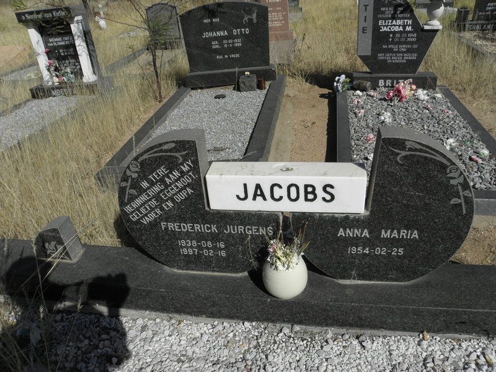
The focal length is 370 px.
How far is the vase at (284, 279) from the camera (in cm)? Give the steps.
Opposite edges: (262, 278), (308, 278)
True size ≈ 16.4 cm
Apparent size = 308 − 262 = 46 px
Distance from the camera = focal length × true size / apparent size = 370 × 16.4 / 46 = 131.9 cm
